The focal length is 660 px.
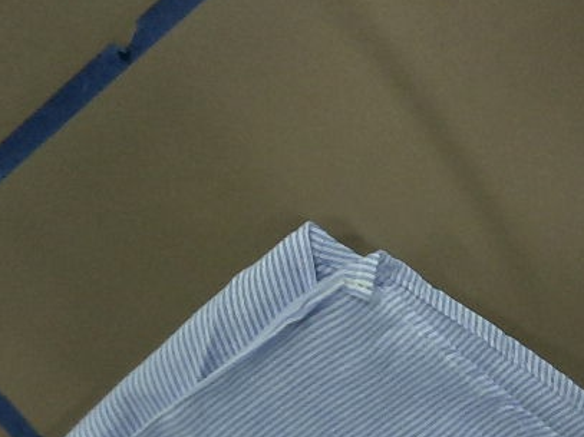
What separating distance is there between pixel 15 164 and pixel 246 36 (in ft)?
0.304

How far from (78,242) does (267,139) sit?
7.7 centimetres

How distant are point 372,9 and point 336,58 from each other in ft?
0.065

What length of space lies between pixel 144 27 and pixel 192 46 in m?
0.017

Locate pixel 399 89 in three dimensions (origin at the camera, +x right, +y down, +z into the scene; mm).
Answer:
(36, -44, 224)

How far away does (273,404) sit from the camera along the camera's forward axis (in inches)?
9.05

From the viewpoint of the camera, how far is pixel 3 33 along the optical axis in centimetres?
23.2

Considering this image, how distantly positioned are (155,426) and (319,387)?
0.060 metres

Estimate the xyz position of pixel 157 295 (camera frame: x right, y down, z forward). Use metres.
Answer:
(-0.048, 0.028, 0.240)

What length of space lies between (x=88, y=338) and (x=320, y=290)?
8.9cm

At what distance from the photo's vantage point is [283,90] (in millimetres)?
227

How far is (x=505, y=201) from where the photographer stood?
0.225 meters

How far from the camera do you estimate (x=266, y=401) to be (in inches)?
9.05

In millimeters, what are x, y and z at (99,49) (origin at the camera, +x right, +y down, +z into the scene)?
(-65, -57, 230)

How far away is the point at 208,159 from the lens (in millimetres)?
232

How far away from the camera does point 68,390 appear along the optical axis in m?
0.249

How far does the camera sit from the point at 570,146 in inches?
8.70

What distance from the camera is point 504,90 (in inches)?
8.69
